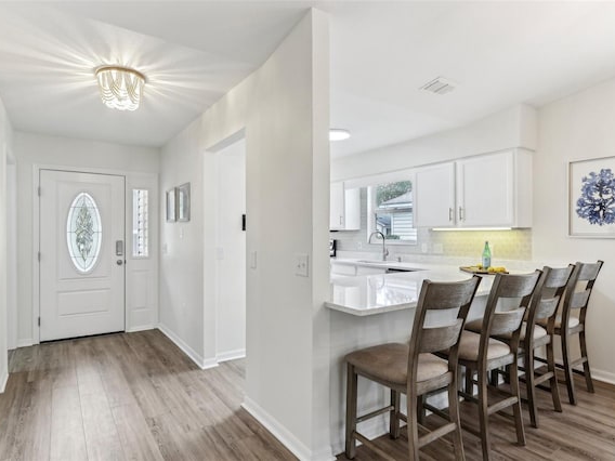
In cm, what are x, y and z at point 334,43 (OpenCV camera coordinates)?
(17, -119, 243)

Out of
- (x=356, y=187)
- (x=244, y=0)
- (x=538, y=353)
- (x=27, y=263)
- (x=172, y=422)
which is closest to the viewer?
(x=244, y=0)

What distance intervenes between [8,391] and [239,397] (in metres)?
1.90

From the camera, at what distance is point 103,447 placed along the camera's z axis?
2.25 meters

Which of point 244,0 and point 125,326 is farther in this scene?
point 125,326

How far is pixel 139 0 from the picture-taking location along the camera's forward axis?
75.8 inches

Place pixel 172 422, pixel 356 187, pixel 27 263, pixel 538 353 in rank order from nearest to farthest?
1. pixel 172 422
2. pixel 538 353
3. pixel 27 263
4. pixel 356 187

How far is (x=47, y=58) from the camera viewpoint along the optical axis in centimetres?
249

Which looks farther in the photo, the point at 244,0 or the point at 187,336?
the point at 187,336

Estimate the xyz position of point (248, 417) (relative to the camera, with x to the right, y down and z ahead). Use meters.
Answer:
(-0.41, 1.30, 2.63)

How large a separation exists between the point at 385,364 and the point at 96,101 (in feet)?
10.5

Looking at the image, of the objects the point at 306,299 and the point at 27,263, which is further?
the point at 27,263

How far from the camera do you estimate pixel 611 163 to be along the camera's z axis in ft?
10.6

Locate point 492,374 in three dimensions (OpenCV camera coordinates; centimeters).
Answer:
(142, 111, 295)

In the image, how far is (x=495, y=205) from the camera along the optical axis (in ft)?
12.3

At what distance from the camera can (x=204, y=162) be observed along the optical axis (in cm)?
364

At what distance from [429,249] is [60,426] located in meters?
4.00

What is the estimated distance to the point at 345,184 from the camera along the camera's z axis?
5.64 metres

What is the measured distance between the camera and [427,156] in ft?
14.6

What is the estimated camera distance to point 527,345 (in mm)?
2504

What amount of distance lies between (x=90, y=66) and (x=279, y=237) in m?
1.80

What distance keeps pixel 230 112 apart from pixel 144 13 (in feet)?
3.81

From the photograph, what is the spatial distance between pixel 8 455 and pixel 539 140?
15.7ft
